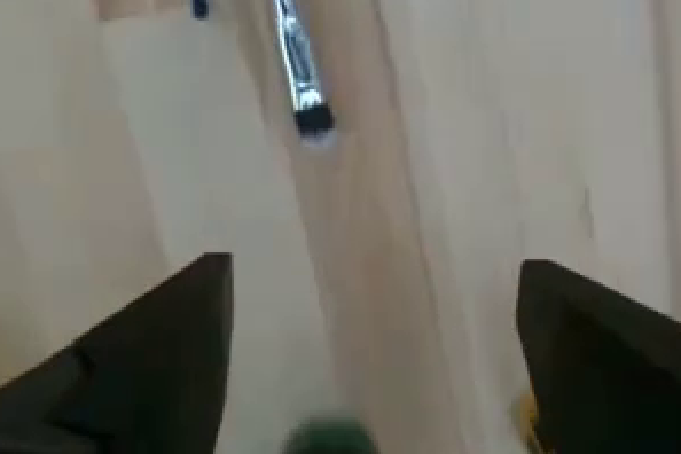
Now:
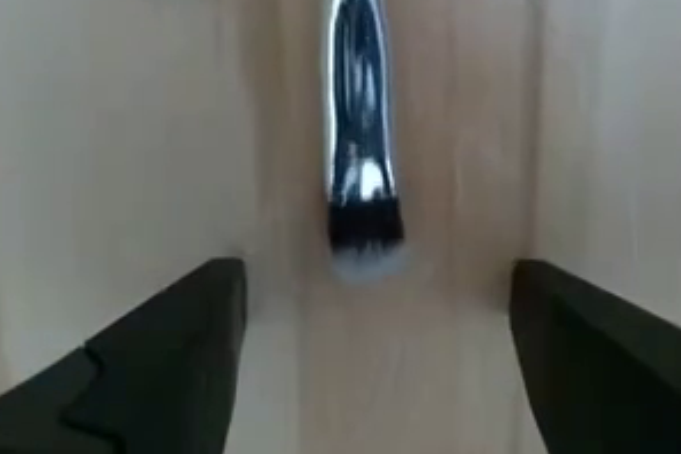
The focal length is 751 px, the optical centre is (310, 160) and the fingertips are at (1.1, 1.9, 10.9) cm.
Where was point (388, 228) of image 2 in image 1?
[326, 121]
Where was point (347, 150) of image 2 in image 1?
[299, 87]
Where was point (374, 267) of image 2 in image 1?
[324, 140]
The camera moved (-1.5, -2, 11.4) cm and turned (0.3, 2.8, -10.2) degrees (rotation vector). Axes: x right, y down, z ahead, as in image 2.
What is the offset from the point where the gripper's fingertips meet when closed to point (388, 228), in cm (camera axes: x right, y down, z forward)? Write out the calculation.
In image 1: (326, 121)
Lens distortion: small
With the camera's turn undone = (326, 121) rotated by (-0.3, -2.8, 10.2) degrees = (296, 125)
Disparity in y = 125 - 228 = -103 px
Pixels from centre = 125 - 160 = -35 px
Depth = (focal length * move down - pixels from centre * move ahead) / disparity = (751 * (-2) - (-35) * 11.4) / (-103) = (-1502 - (-399)) / (-103) = -1103 / (-103) = 10.7 cm
Right of the camera = (x - centre x) * depth / focal length = (388 - 310) * 10.7 / 751 = 1.1 cm
Down from the camera = (y - centre y) * depth / focal length = (228 - 160) * 10.7 / 751 = 1.0 cm
Offset = (right, down, depth) - fingertips = (1.1, 1.0, 10.7) - (1.1, 1.9, 10.9) = (0.0, -0.9, -0.2) cm
Would closing now pinch that exact spot? yes
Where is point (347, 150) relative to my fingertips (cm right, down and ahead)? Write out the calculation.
In image 1: (299, 87)
Lens distortion: small
With the camera's turn undone = (299, 87) rotated by (-0.3, -2.8, 10.2) degrees = (275, 87)
Disparity in x = 275 - 347 = -72 px
Pixels from centre = 275 - 310 = -35 px
Depth = (focal length * move right - pixels from centre * move ahead) / disparity = (751 * (-1.5) - (-35) * 11.4) / (-72) = (-1126.5 - (-399)) / (-72) = -727.5 / (-72) = 10.1 cm
Right of the camera = (x - centre x) * depth / focal length = (347 - 310) * 10.1 / 751 = 0.5 cm
Down from the camera = (y - centre y) * depth / focal length = (150 - 160) * 10.1 / 751 = -0.1 cm
Offset = (right, down, depth) - fingertips = (0.5, -0.1, 10.1) - (1.1, 1.9, 10.9) = (-0.6, -2.0, -0.8) cm
Would closing now pinch that exact spot? no
